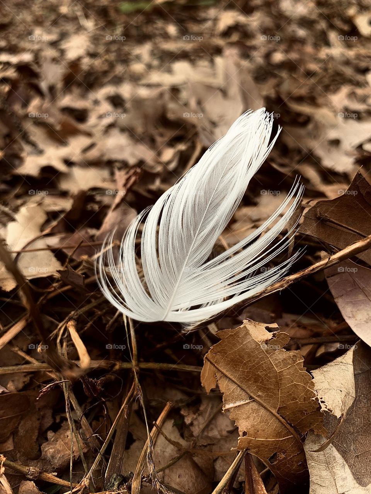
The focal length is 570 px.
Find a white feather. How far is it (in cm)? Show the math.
Location: (197, 236)
Opposite edges: (138, 318), (279, 130)
Size in pixels = √((279 - 138)² + (318 - 130)²) = 235 px
Real size ≈ 8.6 cm
Distance = focal length × real size / size in pixels = 570 × 8.6 / 235 = 20.9 cm
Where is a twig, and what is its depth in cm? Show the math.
Location: (119, 444)
Opposite edges: (106, 486), (131, 399)
Size in pixels = √((131 - 106)² + (486 - 399)²) = 91 px
Real size ≈ 3.1 cm
Distance = focal length × real size / size in pixels = 570 × 3.1 / 91 = 19.4 cm
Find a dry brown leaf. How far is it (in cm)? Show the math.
Location: (60, 448)
Opposite edges: (37, 464), (79, 435)
Size in pixels = √((79 - 37)² + (464 - 435)²) = 51 px
Real size ≈ 1.8 cm
Distance = focal length × real size / size in pixels = 570 × 1.8 / 51 = 20.1 cm
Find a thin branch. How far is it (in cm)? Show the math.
Location: (36, 474)
Opposite edges: (3, 463), (74, 486)
Size in pixels = √((74 - 3)² + (486 - 463)²) = 75 px
Real size ≈ 2.5 cm
Distance = focal length × real size / size in pixels = 570 × 2.5 / 75 = 19.0 cm
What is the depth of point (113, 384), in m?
0.213
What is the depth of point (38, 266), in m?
0.238
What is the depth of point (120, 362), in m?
0.213
